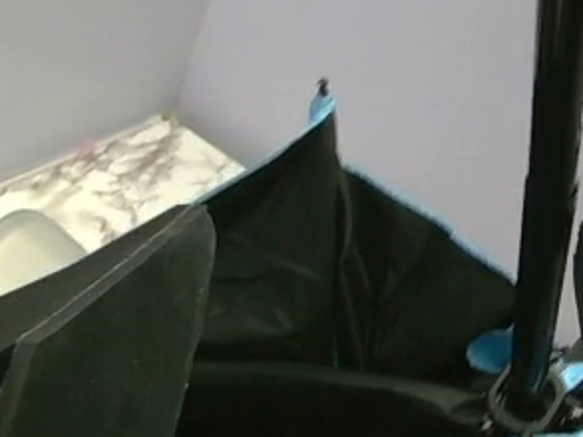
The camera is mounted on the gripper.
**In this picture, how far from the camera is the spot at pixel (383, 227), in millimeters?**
~277mm

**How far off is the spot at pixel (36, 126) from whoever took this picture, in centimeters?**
~86.0cm

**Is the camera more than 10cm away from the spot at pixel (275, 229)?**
yes

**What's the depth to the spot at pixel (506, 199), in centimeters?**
~87.3cm

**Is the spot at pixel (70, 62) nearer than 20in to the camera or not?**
no

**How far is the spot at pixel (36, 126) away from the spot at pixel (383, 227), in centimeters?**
~66.1cm

